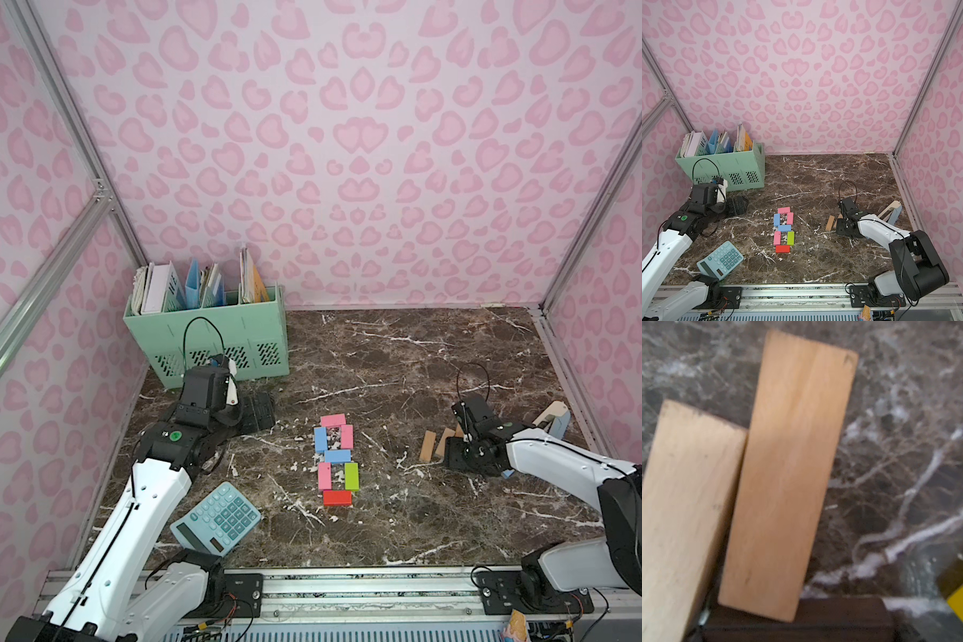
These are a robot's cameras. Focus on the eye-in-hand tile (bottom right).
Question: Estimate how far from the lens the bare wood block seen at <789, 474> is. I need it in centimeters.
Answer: around 7.4 centimeters

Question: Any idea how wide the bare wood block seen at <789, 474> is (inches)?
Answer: around 1.0 inches

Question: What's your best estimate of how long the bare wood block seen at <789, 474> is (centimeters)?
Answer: around 7.4 centimeters

